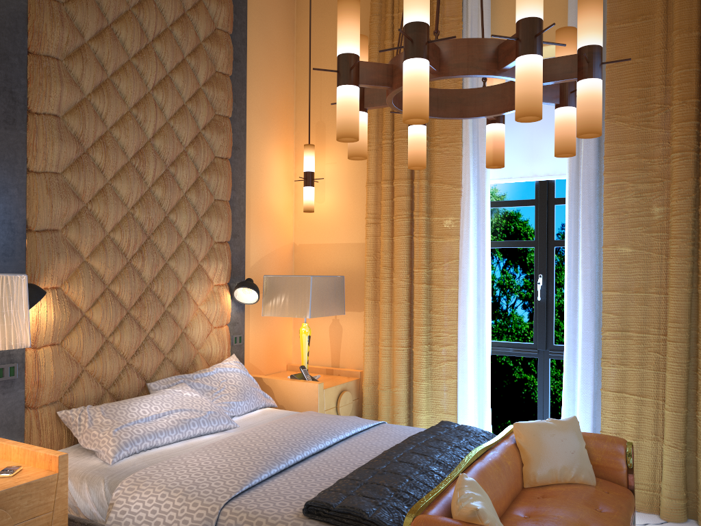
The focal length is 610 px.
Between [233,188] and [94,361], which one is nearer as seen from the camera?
[94,361]

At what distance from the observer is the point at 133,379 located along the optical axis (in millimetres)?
3528

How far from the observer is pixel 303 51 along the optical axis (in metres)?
5.08

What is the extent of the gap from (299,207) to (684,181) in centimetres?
284

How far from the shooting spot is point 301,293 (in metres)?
4.25

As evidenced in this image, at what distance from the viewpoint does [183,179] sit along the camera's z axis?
12.7 feet

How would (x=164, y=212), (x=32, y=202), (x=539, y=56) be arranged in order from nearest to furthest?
(x=539, y=56) → (x=32, y=202) → (x=164, y=212)

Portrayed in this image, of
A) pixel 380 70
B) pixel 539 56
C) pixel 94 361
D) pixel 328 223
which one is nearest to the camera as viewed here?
pixel 539 56

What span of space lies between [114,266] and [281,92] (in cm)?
224

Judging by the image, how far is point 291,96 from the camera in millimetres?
5082

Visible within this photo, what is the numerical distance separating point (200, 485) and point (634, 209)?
9.63 ft

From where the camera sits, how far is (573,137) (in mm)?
2535

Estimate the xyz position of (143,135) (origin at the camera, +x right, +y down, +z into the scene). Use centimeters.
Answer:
(-122, -82, 358)

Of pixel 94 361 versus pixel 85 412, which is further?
pixel 94 361

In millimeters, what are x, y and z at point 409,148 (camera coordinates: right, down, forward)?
(281, -601, 2880)

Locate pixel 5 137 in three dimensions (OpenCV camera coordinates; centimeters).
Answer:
(-165, -66, 290)

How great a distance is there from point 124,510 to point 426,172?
291cm

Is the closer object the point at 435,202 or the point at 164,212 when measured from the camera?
the point at 164,212

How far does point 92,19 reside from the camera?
10.7 feet

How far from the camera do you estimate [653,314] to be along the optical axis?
3.68m

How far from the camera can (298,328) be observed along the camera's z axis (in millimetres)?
5092

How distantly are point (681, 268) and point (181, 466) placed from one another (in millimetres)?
2941

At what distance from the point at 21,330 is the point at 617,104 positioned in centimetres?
350
